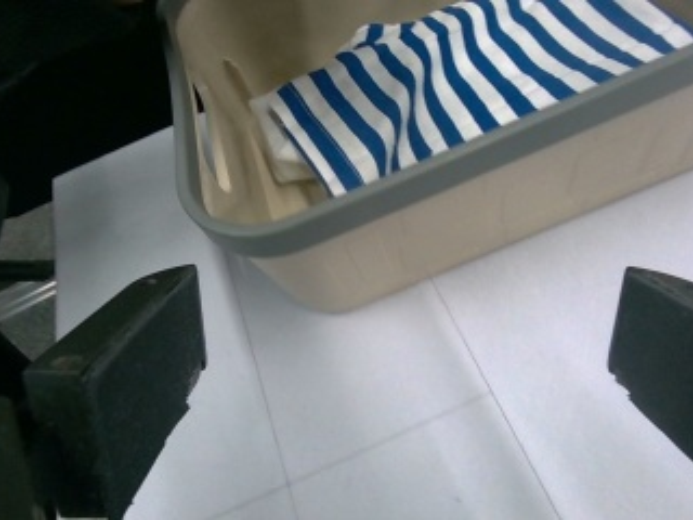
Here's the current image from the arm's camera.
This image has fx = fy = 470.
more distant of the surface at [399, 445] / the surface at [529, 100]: The surface at [529, 100]
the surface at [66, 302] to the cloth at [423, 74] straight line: 24 cm
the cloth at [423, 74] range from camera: 24 cm
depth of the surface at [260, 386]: 22 cm
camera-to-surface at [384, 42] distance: 25 cm
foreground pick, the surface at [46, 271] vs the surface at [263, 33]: The surface at [263, 33]
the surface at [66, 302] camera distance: 28 cm
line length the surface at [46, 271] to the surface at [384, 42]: 122 cm
